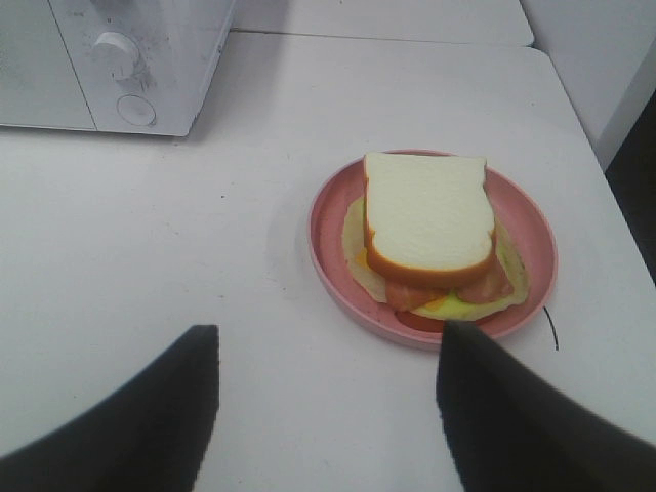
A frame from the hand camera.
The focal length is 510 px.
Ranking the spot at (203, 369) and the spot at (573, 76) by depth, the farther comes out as the spot at (573, 76).
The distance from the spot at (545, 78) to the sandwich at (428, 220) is 36.5 centimeters.
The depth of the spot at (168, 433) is 8.6 centimeters.
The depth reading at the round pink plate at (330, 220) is 44.8 centimeters.
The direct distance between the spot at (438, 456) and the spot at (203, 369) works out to 28.6 centimeters.
